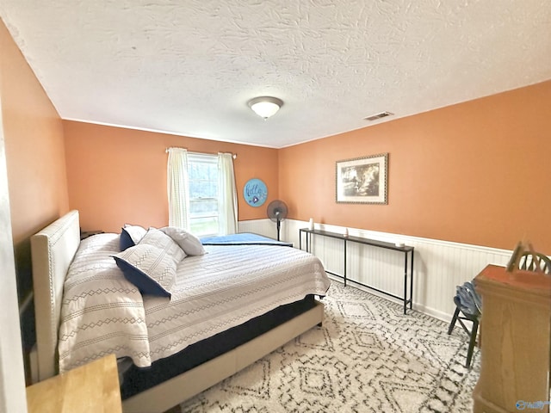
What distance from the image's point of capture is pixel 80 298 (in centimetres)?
124

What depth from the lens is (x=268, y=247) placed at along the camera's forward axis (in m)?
2.64

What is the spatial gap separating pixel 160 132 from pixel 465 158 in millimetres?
3801

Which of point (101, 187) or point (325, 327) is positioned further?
point (101, 187)

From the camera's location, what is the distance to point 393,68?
168 centimetres

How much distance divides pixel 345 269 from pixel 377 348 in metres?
1.42

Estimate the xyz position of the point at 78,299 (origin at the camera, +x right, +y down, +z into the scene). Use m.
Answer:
(-1.07, 0.51, 1.24)

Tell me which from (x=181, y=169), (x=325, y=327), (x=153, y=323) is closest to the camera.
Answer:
(x=153, y=323)

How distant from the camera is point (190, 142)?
365cm

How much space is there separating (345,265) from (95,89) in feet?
11.5

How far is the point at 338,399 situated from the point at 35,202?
243 cm

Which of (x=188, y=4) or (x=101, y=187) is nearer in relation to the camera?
(x=188, y=4)

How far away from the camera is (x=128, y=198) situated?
3139mm

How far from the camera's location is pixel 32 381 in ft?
3.65

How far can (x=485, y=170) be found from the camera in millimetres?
2203

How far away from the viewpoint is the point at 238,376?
1.76 m

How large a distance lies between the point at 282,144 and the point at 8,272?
412cm

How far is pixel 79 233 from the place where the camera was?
2.46 m

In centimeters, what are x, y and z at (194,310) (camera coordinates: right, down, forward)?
(-54, 69, 152)

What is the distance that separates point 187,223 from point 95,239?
1474 millimetres

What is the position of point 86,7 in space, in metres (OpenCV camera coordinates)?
(-0.91, -0.96, 1.10)

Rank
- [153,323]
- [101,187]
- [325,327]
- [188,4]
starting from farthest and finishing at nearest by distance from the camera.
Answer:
[101,187] → [325,327] → [153,323] → [188,4]

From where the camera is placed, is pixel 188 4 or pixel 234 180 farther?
pixel 234 180
